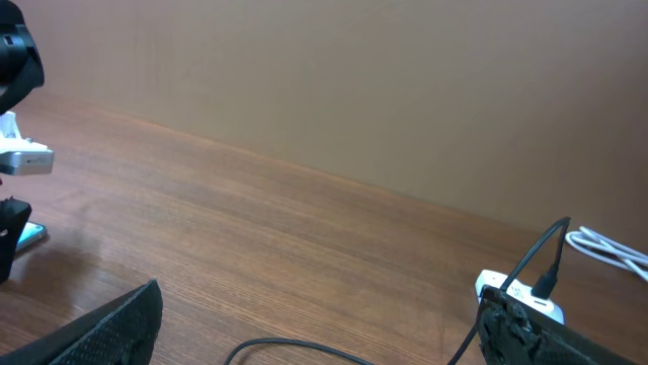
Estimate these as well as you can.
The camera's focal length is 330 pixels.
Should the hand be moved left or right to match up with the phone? left
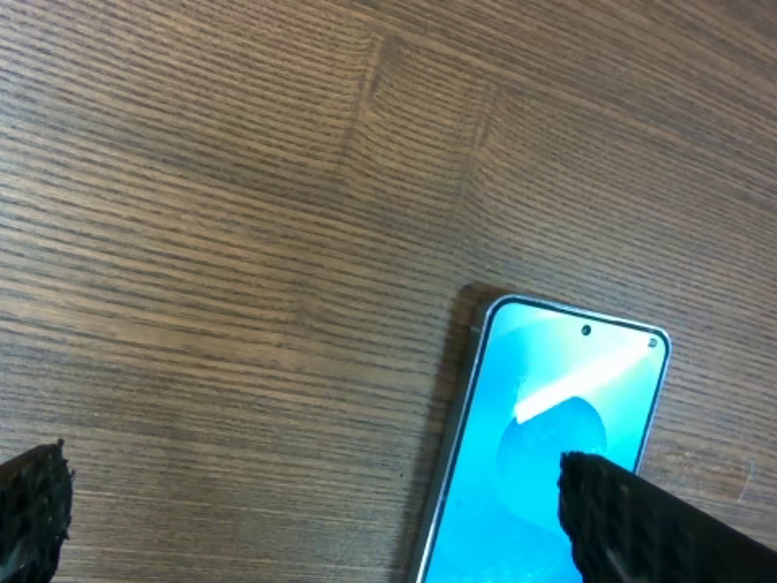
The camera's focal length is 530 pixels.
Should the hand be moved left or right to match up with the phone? right
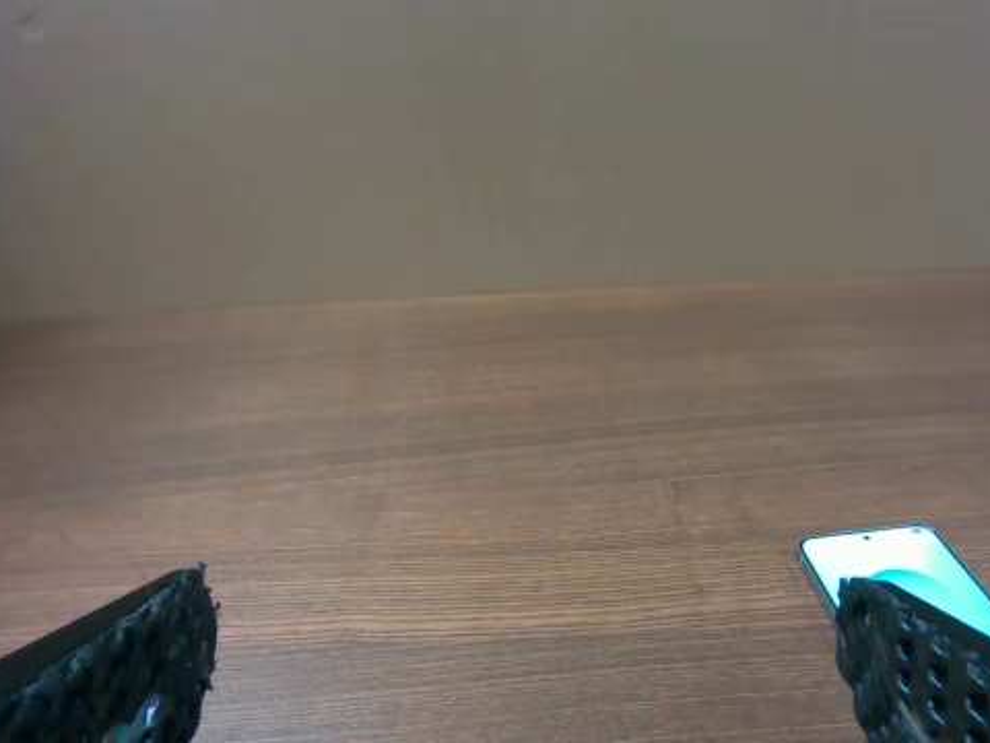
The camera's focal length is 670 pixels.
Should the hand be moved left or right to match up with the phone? right
